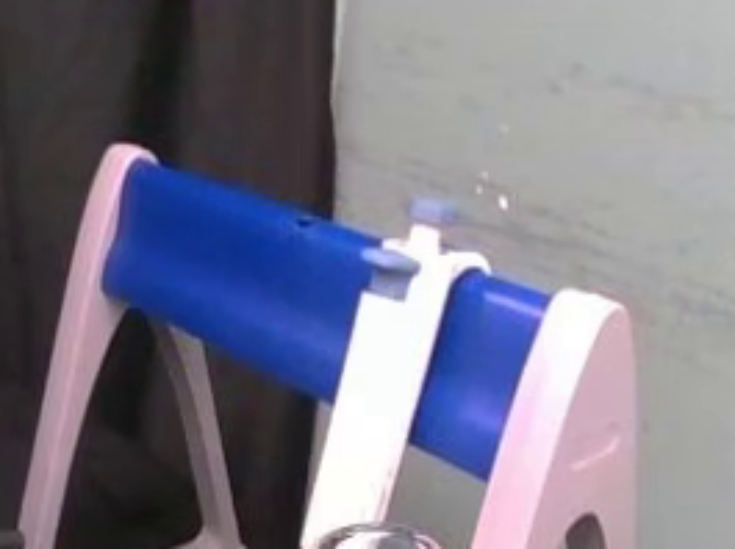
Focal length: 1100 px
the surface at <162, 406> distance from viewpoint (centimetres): 106.7
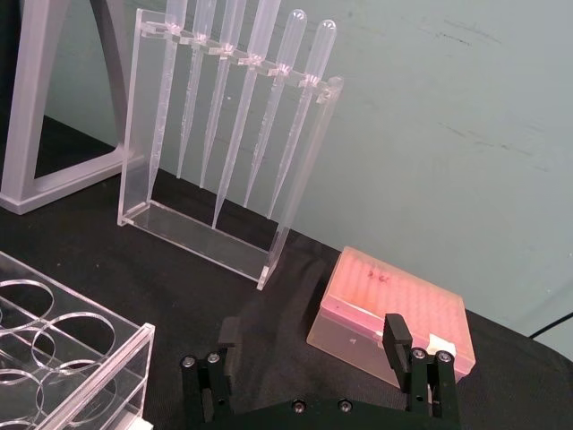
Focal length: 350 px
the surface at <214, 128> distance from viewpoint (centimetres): 29.4
